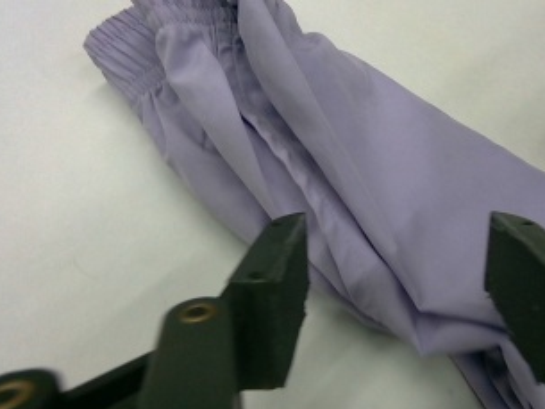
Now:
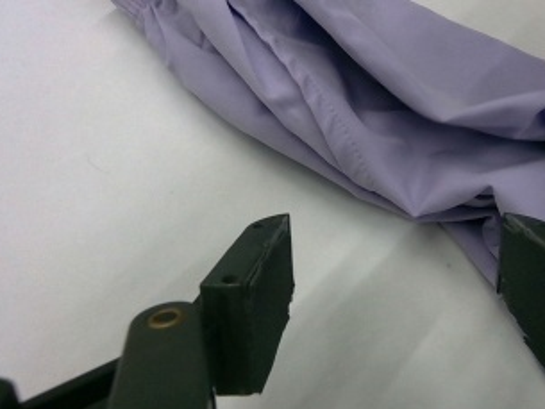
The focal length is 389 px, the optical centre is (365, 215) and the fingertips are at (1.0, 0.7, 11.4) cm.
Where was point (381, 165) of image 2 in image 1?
[393, 302]
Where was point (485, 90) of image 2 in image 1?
[481, 199]
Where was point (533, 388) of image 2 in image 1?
out of view
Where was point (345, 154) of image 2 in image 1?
[358, 289]
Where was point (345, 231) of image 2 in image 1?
[347, 353]
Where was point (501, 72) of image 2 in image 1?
[505, 191]
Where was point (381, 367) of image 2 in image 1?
out of view
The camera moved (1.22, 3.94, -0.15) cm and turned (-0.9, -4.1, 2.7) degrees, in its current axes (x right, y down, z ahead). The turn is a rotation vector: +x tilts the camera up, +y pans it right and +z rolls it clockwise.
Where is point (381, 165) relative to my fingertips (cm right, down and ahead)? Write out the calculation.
Same point in image 1: (393, 302)
Lens distortion: small
With the camera's turn undone = (393, 302) rotated by (0.9, 4.1, -2.7) degrees = (425, 294)
Disparity in y = 294 - 165 = 129 px
Pixels from centre = 294 - 215 = 79 px
Depth = (focal length · move down - pixels from centre · move ahead) / disparity = (389 · 3.94 - 79 · (-0.15)) / 129 = (1532.66 - (-11.85)) / 129 = 1544.51 / 129 = 12.0 cm
Right of the camera = (x - centre x) · depth / focal length = (381 - 365) · 12.0 / 389 = 0.5 cm
Down from the camera = (y - centre y) · depth / focal length = (165 - 215) · 12.0 / 389 = -1.5 cm
From the fingertips = (right, down, depth) - fingertips = (0.5, -1.5, 12.0) - (1.0, 0.7, 11.4) = (-0.5, -2.2, 0.6) cm
Between the fingers? no
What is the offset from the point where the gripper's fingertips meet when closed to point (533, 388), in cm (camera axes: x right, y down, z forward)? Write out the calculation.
Same point in image 1: out of view, so can't triangulate
Estimated depth ≈ 11.9 cm
Right of the camera = (x - centre x) · depth / focal length = (533 - 365) · 11.9 / 389 = 5.1 cm
Down from the camera = (y - centre y) · depth / focal length = (388 - 215) · 11.9 / 389 = 5.3 cm
From the fingertips = (right, down, depth) - fingertips = (5.1, 5.3, 11.9) - (1.0, 0.7, 11.4) = (4.1, 4.6, 0.5) cm
Between the fingers? no
